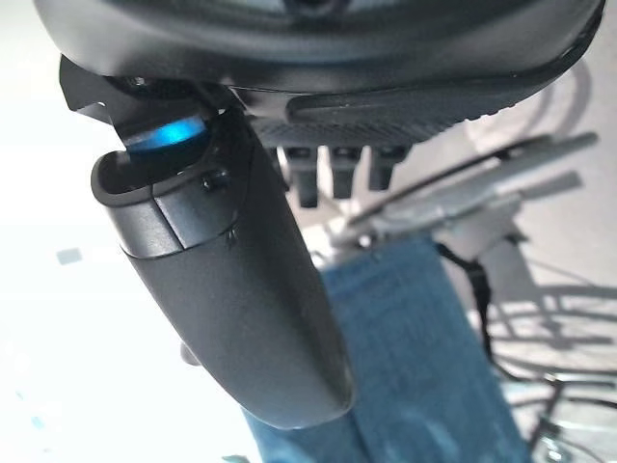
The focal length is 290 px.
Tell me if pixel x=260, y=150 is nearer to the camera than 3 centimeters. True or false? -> False
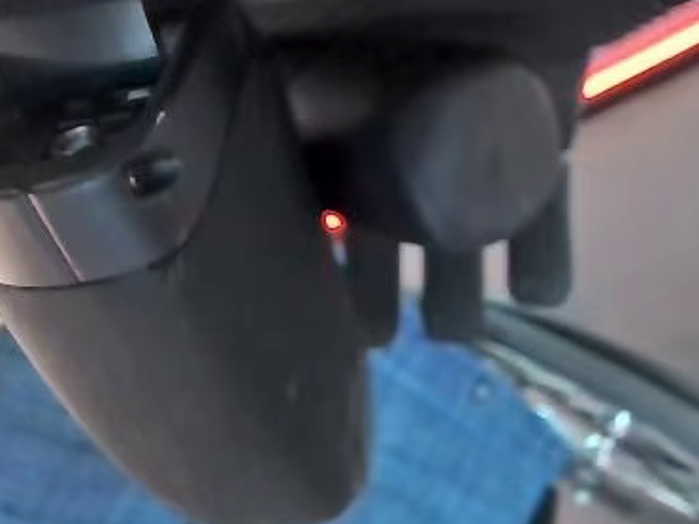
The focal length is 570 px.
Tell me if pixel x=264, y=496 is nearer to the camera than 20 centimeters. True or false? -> True
